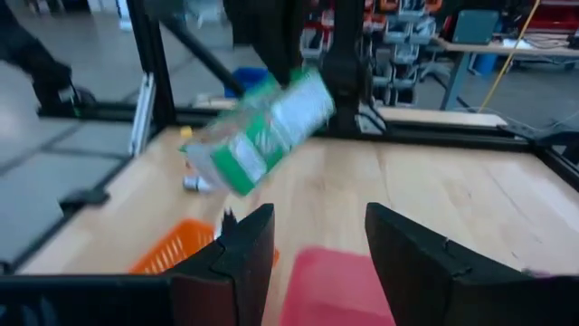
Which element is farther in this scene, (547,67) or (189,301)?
(547,67)

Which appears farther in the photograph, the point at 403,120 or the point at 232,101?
the point at 232,101

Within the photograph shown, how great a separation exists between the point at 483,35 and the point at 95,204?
88.61 inches

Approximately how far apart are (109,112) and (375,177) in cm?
56.7

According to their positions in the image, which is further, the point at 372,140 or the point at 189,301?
the point at 372,140

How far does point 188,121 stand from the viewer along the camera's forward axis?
23.77 inches

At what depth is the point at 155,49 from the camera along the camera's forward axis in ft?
1.702

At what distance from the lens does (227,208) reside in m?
0.404

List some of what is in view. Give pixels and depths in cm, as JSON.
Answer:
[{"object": "packet", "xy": [267, 131], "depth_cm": 22.9}]

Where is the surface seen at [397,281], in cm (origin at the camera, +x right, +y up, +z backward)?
(2.9, -3.2, -8.1)

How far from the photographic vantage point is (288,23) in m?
0.246

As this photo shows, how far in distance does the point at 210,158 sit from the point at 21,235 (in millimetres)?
1806

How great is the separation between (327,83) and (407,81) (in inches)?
70.83

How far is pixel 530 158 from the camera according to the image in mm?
540

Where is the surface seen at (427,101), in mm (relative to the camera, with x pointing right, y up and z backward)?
(1405, 645, -3011)

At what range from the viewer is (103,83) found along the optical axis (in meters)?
2.889

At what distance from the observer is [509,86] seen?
352.8 cm

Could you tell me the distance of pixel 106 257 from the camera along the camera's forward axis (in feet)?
1.079
